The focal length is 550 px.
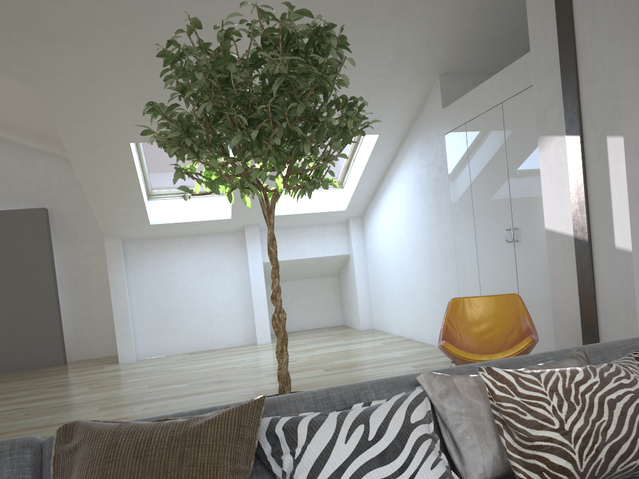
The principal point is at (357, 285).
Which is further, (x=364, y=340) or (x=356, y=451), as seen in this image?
(x=364, y=340)

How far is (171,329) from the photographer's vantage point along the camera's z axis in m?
7.79

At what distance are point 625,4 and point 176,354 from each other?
6.69 meters

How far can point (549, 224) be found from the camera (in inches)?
154

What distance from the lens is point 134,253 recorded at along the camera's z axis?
25.0 ft

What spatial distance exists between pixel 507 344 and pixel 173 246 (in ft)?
17.7

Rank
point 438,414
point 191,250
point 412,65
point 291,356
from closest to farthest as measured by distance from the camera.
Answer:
point 438,414
point 412,65
point 291,356
point 191,250

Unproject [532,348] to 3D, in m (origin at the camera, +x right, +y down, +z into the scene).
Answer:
(1.13, 0.41, 3.57)

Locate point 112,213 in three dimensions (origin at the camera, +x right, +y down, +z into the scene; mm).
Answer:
(-3039, -890, 6864)

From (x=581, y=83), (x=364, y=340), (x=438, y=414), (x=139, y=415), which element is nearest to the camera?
(x=438, y=414)

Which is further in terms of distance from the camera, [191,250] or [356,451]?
[191,250]

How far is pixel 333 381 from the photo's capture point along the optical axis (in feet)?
16.5

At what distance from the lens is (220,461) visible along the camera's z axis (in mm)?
1372

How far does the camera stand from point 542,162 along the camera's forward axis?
3905 millimetres

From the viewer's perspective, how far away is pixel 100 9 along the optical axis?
410 cm

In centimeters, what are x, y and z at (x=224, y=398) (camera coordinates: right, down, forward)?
(-115, 97, 476)

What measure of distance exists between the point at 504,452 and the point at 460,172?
419 cm

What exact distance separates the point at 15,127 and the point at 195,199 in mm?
2224

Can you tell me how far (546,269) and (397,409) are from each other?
3030mm

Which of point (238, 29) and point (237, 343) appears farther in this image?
point (237, 343)

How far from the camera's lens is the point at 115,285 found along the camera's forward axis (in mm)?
7416

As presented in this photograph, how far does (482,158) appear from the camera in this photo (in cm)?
497

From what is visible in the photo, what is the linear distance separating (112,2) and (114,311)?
4.39 meters
